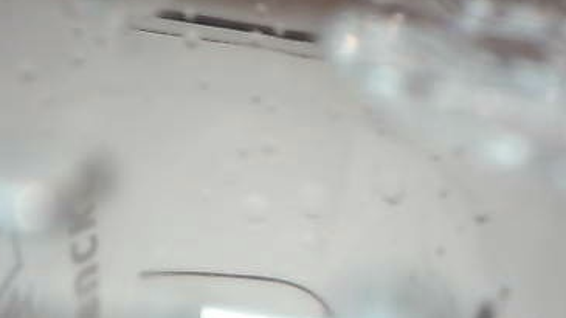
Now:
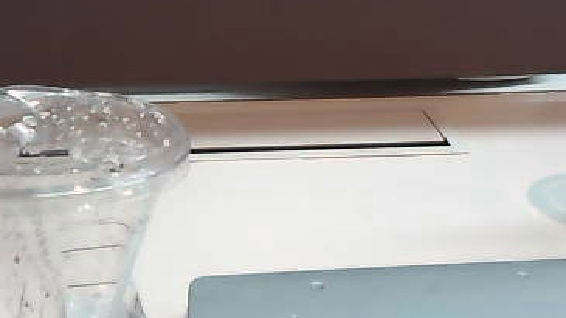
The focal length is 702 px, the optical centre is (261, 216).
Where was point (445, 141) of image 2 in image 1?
out of view
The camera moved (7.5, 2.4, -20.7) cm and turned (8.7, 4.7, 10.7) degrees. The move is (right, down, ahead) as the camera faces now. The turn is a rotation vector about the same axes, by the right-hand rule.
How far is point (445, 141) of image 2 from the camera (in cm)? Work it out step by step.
Same point in image 1: out of view, so can't triangulate
Depth: about 63.0 cm
